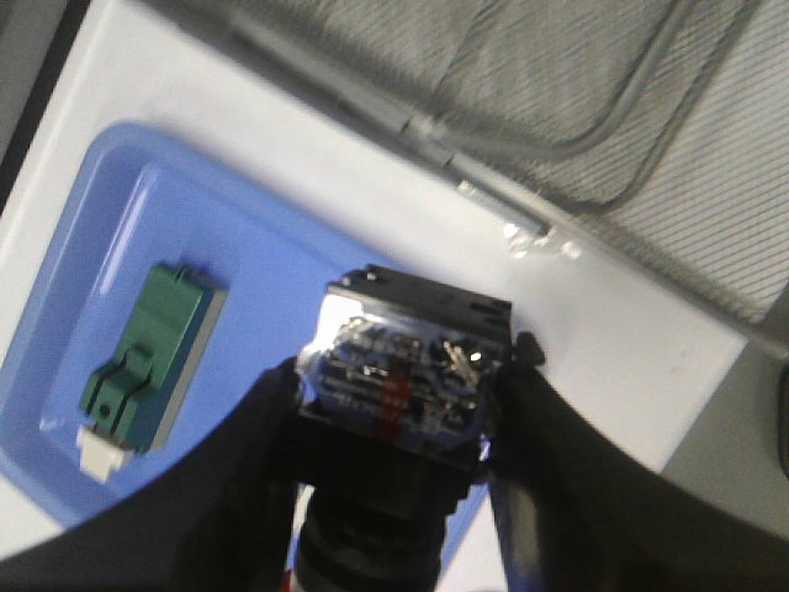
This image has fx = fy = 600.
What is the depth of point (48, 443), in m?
0.448
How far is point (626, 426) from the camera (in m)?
0.338
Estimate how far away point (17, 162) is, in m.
0.464
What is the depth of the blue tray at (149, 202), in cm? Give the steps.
Real size ~ 27.0 cm
Edge pixels: (60, 522), (253, 183)
Size in the image = sqrt((253 - 60)**2 + (522 - 183)**2) = 390 px
Distance = focal length * real size / size in the image = 600 * 27.0 / 390 = 41.5 cm
